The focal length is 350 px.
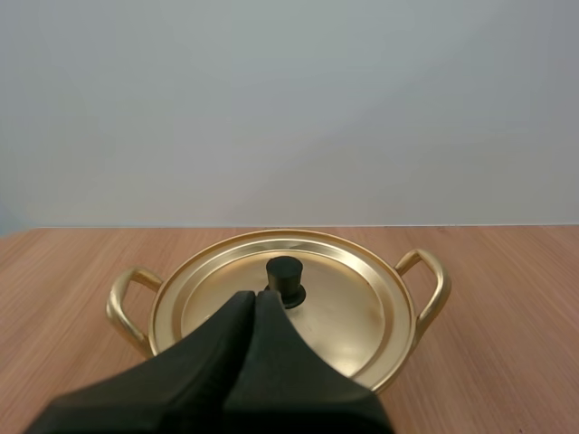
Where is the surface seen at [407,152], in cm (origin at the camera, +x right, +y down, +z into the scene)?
(12.8, -7.3, 40.3)

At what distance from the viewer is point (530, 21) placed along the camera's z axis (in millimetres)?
335

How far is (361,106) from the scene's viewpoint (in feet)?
1.229

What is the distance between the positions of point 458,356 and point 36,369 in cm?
32.4

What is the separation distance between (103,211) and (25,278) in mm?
114

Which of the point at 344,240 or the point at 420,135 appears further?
the point at 420,135

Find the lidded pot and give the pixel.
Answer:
(433, 287)

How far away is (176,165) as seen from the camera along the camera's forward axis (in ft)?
1.339

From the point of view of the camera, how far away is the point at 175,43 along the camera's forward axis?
341mm

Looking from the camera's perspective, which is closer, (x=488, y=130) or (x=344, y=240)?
(x=344, y=240)

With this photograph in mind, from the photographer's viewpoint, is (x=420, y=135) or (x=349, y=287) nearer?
(x=349, y=287)

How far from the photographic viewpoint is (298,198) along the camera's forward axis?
0.433m

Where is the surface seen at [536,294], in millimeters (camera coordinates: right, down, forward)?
(231, 75, 336)

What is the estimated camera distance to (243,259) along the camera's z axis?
28.1 centimetres

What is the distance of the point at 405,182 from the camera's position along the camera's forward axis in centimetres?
42.4

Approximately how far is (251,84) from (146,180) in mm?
172

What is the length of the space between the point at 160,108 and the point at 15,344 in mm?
251

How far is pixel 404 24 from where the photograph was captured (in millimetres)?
334
